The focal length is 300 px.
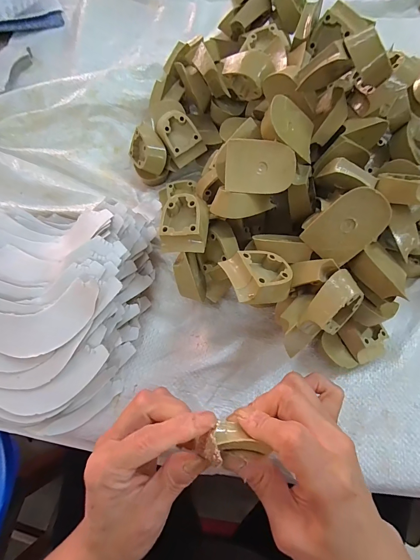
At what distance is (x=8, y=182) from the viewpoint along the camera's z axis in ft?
1.115

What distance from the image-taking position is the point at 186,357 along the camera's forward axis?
280 millimetres

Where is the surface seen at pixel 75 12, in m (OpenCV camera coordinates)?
(-0.216, -0.431, 0.475)

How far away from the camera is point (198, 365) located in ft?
0.901

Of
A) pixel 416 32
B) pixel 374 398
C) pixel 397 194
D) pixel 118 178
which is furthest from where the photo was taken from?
pixel 416 32

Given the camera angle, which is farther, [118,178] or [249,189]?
[118,178]

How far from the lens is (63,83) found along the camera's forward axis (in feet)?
1.233

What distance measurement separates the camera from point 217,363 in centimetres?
27.8

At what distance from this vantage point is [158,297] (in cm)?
31.7

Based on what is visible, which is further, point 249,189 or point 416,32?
point 416,32

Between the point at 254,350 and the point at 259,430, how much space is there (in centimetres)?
11.6

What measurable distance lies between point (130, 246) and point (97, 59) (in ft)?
1.132

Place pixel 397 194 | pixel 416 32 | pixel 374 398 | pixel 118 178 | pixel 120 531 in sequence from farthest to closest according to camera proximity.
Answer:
pixel 416 32, pixel 118 178, pixel 374 398, pixel 397 194, pixel 120 531

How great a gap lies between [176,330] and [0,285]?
0.159 m

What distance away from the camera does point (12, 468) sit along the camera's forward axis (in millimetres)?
458

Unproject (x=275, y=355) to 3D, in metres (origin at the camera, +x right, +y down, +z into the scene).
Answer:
(0.064, 0.073, 0.288)

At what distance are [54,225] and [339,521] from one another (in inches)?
12.49

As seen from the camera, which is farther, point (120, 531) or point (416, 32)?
point (416, 32)

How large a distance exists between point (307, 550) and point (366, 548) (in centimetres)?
3.4

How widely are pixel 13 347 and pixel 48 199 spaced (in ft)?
0.594

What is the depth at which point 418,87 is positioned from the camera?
0.325 meters

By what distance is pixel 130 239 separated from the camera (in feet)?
0.973

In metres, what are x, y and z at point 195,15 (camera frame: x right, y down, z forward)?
(-0.023, -0.417, 0.465)
